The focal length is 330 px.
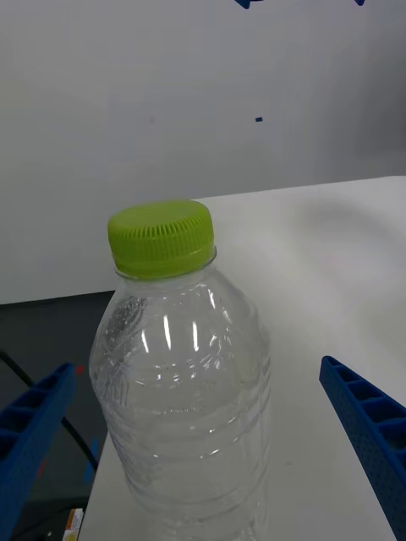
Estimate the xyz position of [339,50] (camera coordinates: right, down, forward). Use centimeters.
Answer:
(59.8, -95.5, 140.3)

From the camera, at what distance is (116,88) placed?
1.420m

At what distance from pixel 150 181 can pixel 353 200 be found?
1.109 metres

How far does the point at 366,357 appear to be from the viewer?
31.0cm

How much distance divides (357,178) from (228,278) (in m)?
1.498

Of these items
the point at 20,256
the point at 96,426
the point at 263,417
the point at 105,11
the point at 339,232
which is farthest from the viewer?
the point at 20,256

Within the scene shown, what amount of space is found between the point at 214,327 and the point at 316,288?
0.530 ft

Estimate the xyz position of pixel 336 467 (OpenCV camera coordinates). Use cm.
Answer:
(9.3, 13.1, 22.3)

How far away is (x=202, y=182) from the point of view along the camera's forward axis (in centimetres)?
163.0

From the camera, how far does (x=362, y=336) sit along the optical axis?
33.7cm

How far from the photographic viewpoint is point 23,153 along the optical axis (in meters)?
1.516

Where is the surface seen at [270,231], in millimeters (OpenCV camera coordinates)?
(129, -77, 609)

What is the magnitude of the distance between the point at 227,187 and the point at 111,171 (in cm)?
56.4

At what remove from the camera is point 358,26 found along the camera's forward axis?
136.8 cm

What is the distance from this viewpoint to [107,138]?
151.2 centimetres

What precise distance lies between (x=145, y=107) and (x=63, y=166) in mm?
473

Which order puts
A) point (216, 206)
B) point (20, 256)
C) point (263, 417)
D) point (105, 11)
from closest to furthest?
1. point (263, 417)
2. point (216, 206)
3. point (105, 11)
4. point (20, 256)

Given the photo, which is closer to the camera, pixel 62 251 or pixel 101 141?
pixel 101 141

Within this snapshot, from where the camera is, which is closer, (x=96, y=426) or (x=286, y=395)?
(x=286, y=395)

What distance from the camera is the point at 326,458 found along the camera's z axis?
229mm

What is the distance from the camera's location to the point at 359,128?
155.4 centimetres

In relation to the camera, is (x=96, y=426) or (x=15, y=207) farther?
(x=15, y=207)

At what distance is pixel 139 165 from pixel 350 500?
156.6 cm
